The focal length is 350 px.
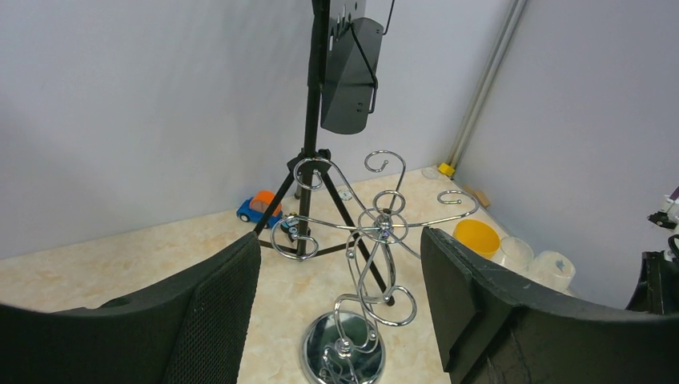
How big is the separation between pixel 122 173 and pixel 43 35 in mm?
247

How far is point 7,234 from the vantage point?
0.613 m

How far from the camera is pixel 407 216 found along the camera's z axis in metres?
0.881

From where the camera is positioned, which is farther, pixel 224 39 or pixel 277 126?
pixel 277 126

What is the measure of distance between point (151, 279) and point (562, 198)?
2.974ft

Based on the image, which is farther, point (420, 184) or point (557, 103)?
point (420, 184)

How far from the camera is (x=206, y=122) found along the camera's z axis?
0.653 m

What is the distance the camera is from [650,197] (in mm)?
655

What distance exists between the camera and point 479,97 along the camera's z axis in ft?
3.063

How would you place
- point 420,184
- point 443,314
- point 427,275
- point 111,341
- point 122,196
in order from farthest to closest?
1. point 420,184
2. point 122,196
3. point 427,275
4. point 443,314
5. point 111,341

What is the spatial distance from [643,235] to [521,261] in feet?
0.749

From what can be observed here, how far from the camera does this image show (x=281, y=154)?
30.86 inches

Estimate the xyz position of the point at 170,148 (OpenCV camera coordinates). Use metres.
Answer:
(-0.331, -0.083, 0.654)

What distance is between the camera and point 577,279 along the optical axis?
81.6 centimetres

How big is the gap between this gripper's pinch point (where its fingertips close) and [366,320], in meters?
0.513

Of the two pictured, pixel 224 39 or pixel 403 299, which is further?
pixel 403 299

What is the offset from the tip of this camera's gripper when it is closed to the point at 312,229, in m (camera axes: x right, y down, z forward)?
(-0.075, 0.067, 0.654)

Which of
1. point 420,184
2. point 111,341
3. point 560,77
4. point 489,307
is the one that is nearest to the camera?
point 111,341

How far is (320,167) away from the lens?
54.8cm

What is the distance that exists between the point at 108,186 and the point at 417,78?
2.270 feet

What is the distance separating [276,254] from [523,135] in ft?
2.195

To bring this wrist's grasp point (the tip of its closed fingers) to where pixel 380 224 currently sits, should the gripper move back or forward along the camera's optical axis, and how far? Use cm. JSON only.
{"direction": "forward", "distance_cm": 22.8}

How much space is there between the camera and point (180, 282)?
3.52 inches

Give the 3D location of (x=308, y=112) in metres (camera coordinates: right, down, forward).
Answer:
(-0.052, -0.114, 0.495)

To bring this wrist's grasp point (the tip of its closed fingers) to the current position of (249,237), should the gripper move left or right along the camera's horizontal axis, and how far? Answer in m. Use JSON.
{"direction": "left", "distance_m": 0.037}

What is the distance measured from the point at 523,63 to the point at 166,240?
90.9cm

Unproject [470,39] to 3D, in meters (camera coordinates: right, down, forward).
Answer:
(0.297, -0.362, 0.817)
